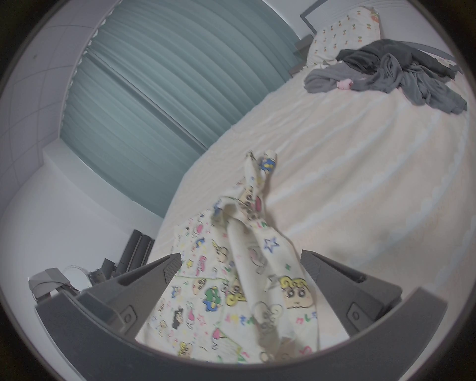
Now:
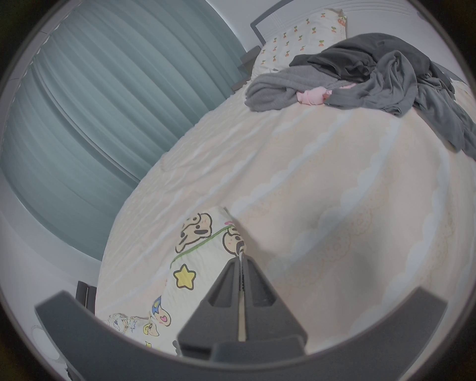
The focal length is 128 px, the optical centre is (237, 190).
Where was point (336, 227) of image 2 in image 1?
[339, 130]
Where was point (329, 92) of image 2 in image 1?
[352, 82]
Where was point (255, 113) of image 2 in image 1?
[311, 94]
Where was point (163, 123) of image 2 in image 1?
[230, 101]
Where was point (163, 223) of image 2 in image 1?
[252, 151]
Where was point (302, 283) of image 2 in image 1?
[326, 144]
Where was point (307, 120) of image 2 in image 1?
[338, 98]
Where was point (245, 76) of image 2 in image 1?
[301, 61]
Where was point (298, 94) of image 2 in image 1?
[337, 82]
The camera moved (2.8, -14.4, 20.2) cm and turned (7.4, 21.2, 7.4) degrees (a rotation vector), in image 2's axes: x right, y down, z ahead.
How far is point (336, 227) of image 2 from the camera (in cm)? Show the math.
Same point in image 1: (339, 130)
Lens distortion: too large to triangulate
Estimated depth ~ 8.4 cm
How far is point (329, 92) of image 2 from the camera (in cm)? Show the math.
Same point in image 1: (352, 82)
Lens distortion: too large to triangulate
Estimated depth ~ 16.0 cm
